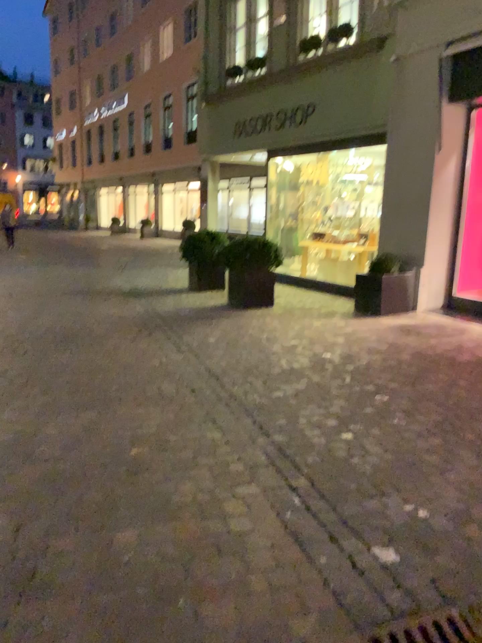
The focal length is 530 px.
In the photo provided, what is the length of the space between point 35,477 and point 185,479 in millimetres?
708

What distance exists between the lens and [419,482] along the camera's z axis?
2.59 m

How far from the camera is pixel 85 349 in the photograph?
16.1ft

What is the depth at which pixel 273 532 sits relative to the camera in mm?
2186

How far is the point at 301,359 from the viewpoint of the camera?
15.7 feet

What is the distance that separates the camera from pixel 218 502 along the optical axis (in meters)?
2.39

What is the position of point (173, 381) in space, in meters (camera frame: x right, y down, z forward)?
(-0.51, 0.52, 4.07)

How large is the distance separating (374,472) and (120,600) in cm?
145

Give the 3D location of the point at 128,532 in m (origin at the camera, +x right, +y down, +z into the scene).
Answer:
(-0.44, 0.87, 2.11)

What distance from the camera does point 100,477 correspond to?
2.54m

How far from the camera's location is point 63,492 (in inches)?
93.7

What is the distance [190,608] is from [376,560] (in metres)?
0.75

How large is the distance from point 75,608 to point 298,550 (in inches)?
33.4

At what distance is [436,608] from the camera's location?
1787 mm

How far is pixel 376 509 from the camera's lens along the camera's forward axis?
2.36 meters

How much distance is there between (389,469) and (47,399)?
223 cm

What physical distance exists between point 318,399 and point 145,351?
1.84m

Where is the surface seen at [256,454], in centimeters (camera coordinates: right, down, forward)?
(9, 76, 289)
